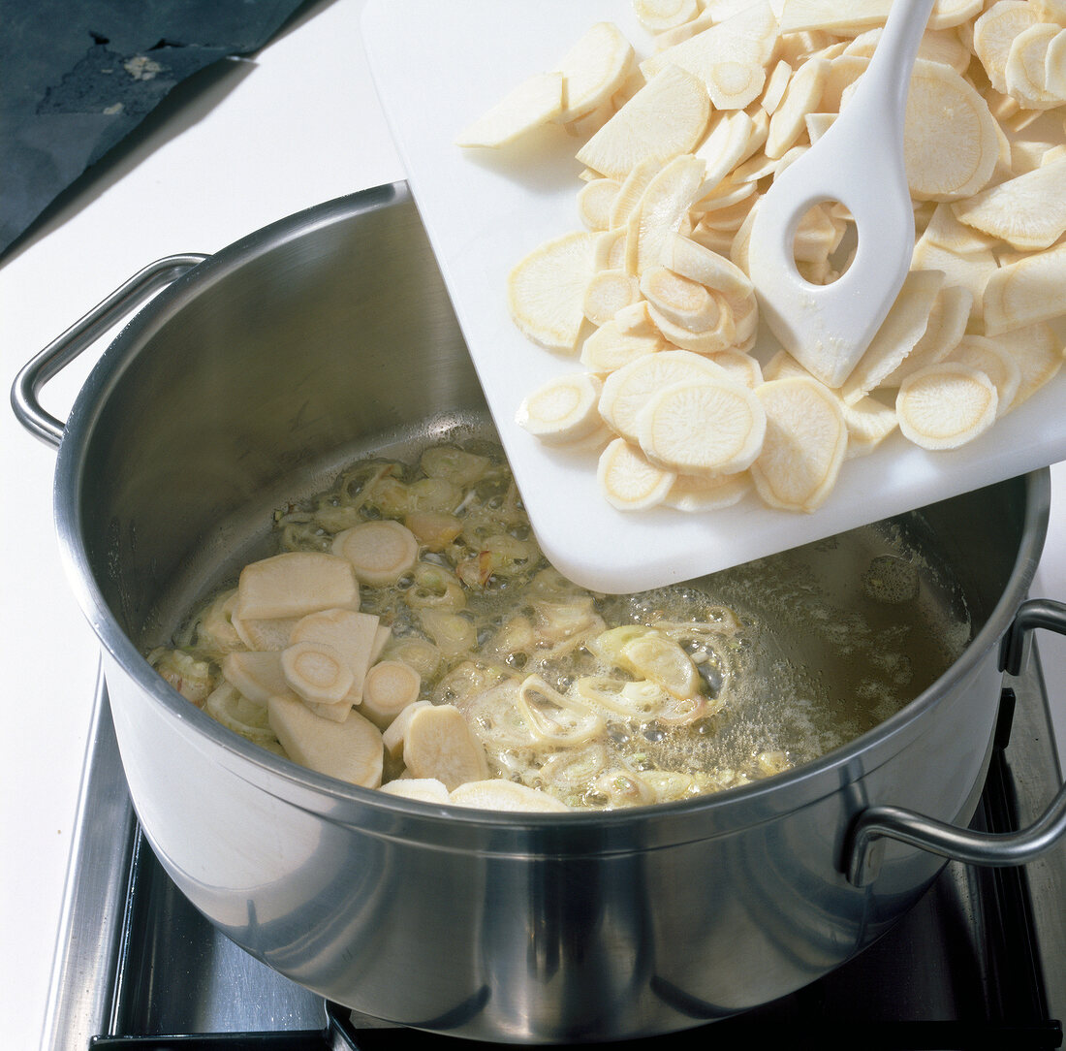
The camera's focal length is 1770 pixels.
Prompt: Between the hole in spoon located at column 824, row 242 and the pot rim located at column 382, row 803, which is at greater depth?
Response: The hole in spoon

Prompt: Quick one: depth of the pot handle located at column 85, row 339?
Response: 56 cm

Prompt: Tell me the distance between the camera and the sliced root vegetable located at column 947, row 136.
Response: 48 cm

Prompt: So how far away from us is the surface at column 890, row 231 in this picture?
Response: 46 cm

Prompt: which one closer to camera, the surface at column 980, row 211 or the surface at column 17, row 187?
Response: The surface at column 980, row 211

